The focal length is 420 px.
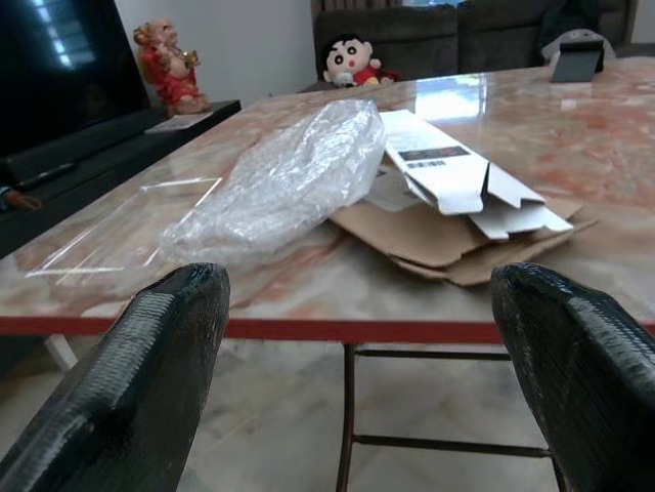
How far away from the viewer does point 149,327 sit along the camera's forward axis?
6.6 cm

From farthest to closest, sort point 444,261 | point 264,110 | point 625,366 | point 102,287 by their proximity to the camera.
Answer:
point 264,110, point 102,287, point 444,261, point 625,366

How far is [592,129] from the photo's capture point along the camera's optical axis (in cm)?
47.6

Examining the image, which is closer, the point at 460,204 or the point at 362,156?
the point at 460,204

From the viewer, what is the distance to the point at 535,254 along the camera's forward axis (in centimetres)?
24.6

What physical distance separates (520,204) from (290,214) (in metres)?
0.16

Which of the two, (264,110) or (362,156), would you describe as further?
(264,110)

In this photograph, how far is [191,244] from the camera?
11.95 inches

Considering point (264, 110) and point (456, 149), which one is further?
point (264, 110)

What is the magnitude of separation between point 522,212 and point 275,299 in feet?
0.56

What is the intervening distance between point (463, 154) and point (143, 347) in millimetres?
286

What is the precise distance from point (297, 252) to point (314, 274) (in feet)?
0.11

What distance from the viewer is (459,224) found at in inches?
11.23

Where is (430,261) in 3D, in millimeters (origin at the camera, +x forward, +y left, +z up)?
(255, -60, -11)

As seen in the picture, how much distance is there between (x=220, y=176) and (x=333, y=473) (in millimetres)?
693

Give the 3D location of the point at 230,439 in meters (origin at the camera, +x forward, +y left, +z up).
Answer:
(0.999, 0.243, -0.471)

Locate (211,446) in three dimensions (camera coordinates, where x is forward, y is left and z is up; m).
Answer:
(0.990, 0.288, -0.484)

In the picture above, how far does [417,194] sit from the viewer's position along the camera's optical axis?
26.3cm

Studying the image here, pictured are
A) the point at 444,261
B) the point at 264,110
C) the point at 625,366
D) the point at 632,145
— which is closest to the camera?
the point at 625,366

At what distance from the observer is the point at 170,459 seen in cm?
7.0

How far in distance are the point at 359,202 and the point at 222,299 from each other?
0.24 meters

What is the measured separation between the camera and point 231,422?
1.04 m

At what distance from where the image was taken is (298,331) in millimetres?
250
